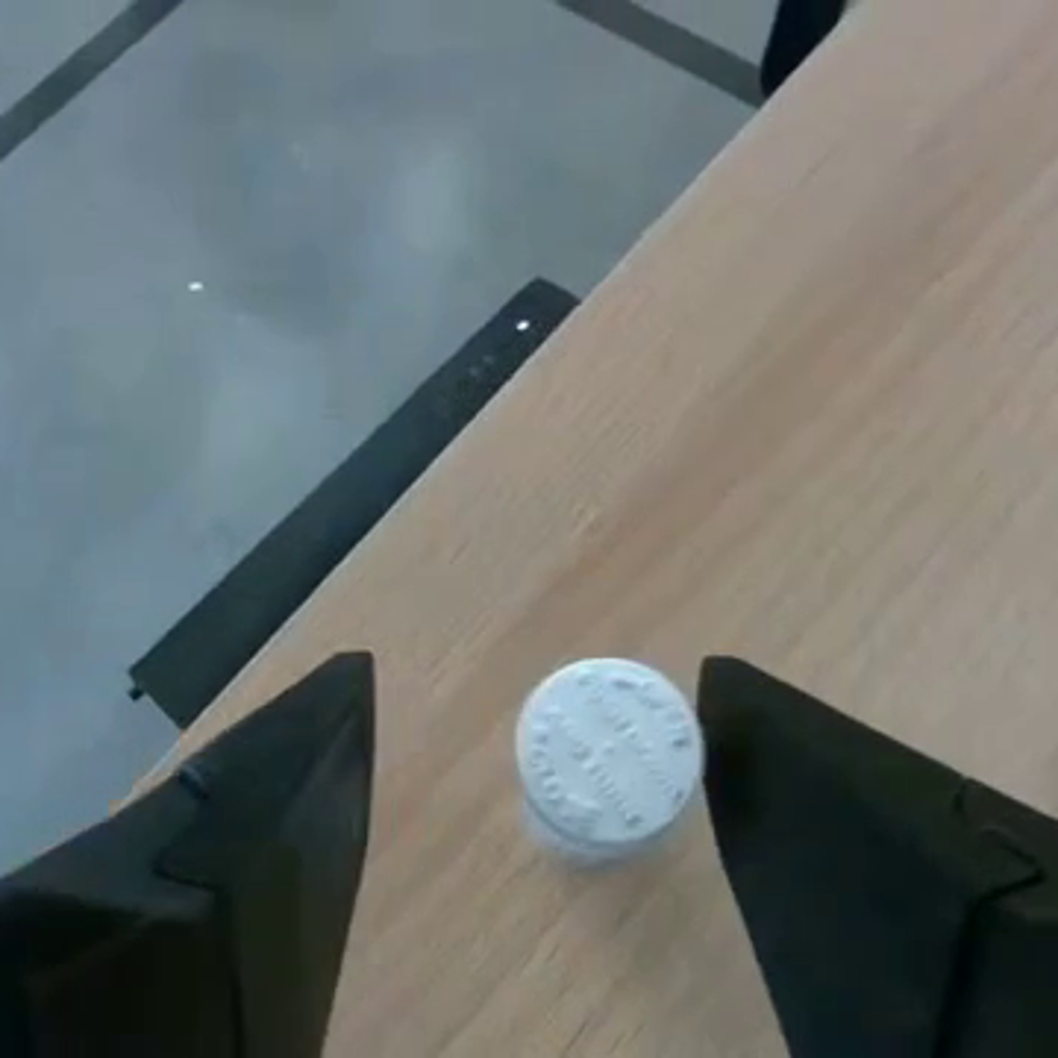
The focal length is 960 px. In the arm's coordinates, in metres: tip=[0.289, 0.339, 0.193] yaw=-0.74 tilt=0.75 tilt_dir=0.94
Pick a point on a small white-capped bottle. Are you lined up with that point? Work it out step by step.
Small white-capped bottle: at (606, 753)
Going straight down, the gripper lands at: (555, 702)
Offset right in the picture ~ 0.005 m
Offset up in the picture ~ -0.009 m
Picture right, in the arm's axes = (cos(yaw), sin(yaw)) = (cos(-0.74), sin(-0.74)) = (0.738, -0.674)
Picture up, in the arm's axes = (-sin(yaw), cos(yaw)) = (0.674, 0.738)
Move = offset right * picture right + offset up * picture up = 0.005 * (0.738, -0.674) + (-0.009) * (0.674, 0.738) = (-0.002, -0.010) m
Target = tip + move = (0.289, 0.339) + (-0.002, -0.010) = (0.287, 0.329) m
Distance to move = sqrt((-0.002)**2 + (-0.010)**2) = 0.010 m
Lined up (within 0.02 m)? 0.010 < 0.02, so yes
